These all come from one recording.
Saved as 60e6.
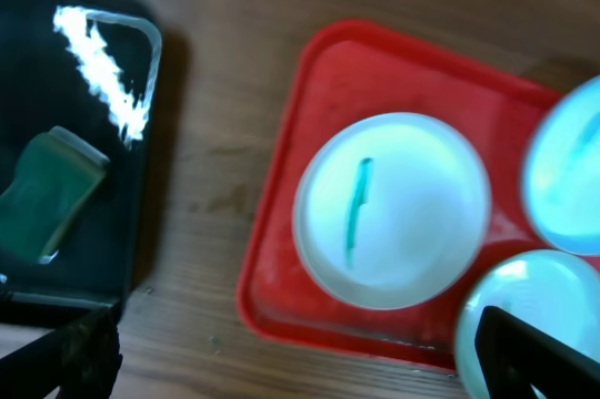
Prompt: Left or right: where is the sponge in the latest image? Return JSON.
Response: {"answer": "left"}

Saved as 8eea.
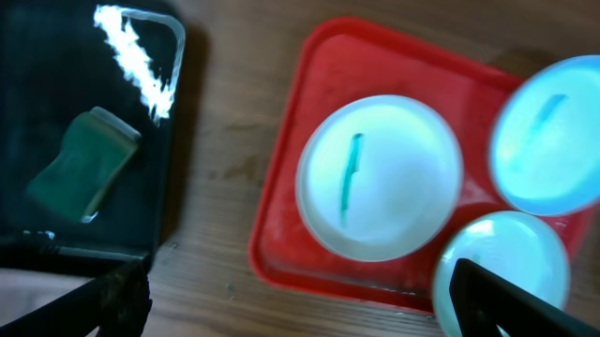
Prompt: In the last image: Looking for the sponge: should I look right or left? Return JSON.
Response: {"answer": "left"}

